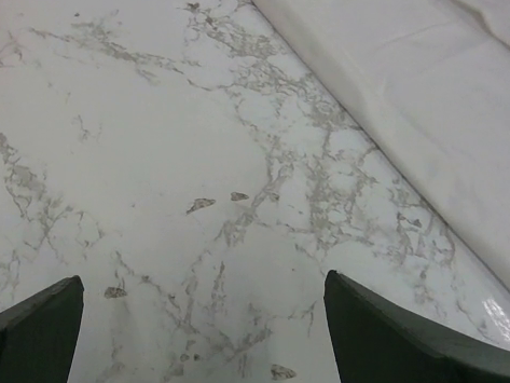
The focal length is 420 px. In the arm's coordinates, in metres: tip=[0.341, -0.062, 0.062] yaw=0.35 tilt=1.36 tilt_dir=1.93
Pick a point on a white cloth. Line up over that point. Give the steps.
White cloth: pixel (450, 101)
Where the gripper would land: (210, 325)
Offset right in the image ≈ 0.142 m
Offset up in the image ≈ 0.128 m
Image right, in the arm's axes = (cos(yaw), sin(yaw)) = (cos(0.35), sin(0.35)) = (0.939, 0.343)
Image up, in the arm's axes = (-sin(yaw), cos(yaw)) = (-0.343, 0.939)
Move = offset right × image right + offset up × image up = 0.142 × (0.939, 0.343) + 0.128 × (-0.343, 0.939) = (0.089, 0.169) m
New position = tip + move = (0.341, -0.062) + (0.089, 0.169) = (0.430, 0.107) m
Distance to move = √(0.089² + 0.169²) = 0.191 m
Lined up to begin with (within 0.02 m)? 0.191 ≥ 0.02, so no
